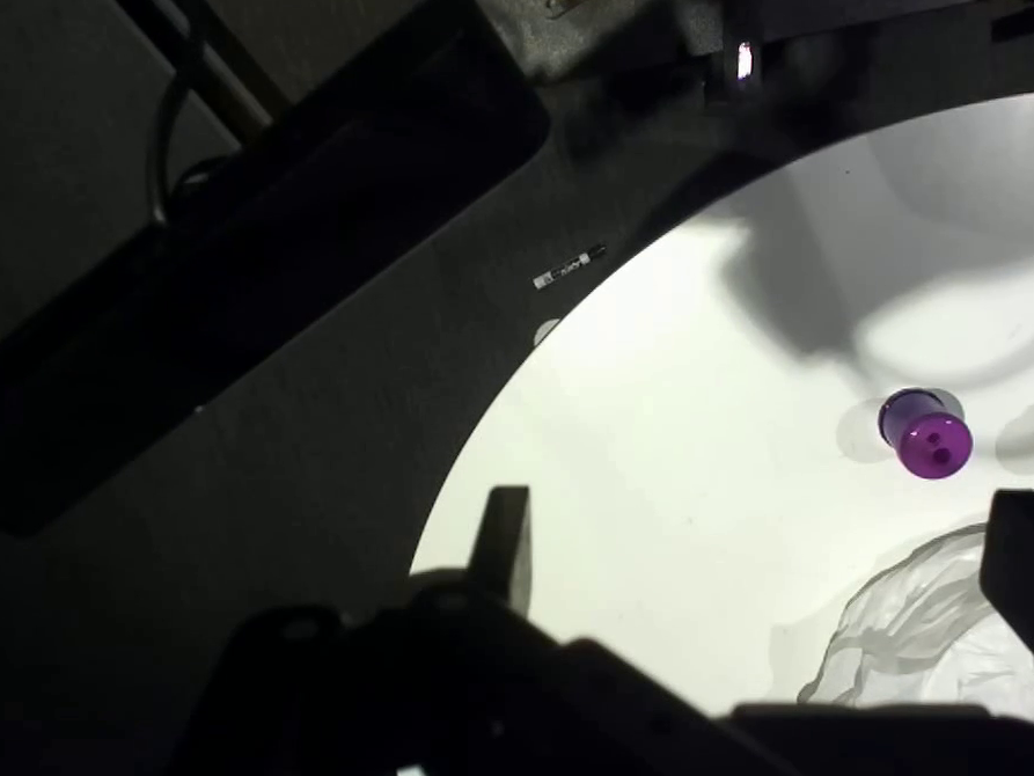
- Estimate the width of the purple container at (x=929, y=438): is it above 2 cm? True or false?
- True
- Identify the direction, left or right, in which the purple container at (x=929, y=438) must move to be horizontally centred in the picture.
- Left
